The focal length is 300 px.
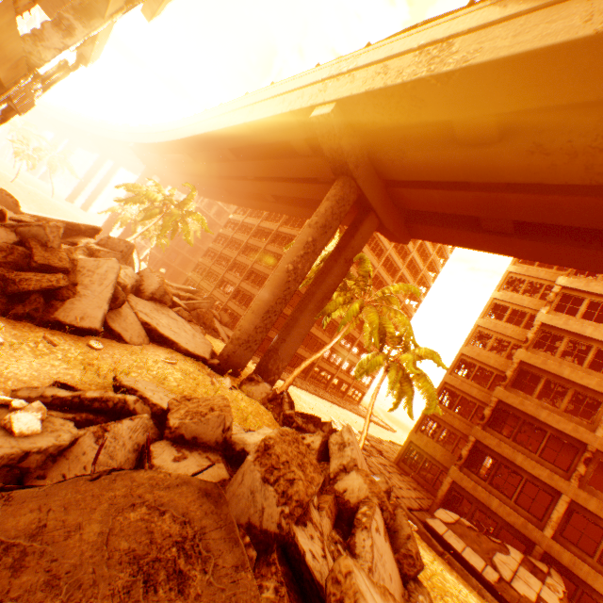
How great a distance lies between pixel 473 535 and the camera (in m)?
15.7

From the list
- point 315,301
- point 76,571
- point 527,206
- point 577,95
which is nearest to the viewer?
point 76,571

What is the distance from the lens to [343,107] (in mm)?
15406

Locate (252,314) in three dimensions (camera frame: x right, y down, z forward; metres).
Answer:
(-2.80, 0.72, 17.09)

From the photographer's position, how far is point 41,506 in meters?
2.51

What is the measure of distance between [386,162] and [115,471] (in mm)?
18366

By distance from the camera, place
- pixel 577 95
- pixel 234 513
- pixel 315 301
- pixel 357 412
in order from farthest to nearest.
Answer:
pixel 357 412
pixel 315 301
pixel 577 95
pixel 234 513

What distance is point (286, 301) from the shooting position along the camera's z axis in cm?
1780

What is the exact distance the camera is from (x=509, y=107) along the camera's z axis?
10797 millimetres

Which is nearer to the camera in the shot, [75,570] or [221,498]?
[75,570]

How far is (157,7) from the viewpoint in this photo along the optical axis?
36.3ft

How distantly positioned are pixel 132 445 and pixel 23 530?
3431 millimetres

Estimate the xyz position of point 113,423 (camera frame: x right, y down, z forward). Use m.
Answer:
(-3.39, 2.20, 5.43)

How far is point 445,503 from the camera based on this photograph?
20.5m

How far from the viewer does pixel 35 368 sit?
717 centimetres

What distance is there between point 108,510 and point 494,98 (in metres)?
15.0

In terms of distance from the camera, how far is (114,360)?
1002 cm

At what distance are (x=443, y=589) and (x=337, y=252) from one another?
16.0 metres

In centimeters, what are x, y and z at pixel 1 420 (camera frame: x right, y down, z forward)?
(-437, 174, 439)

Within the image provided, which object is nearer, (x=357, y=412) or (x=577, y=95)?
(x=577, y=95)

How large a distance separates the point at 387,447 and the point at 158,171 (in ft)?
177

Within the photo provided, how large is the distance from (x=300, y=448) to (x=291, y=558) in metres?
1.59

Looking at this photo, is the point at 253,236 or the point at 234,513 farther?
the point at 253,236
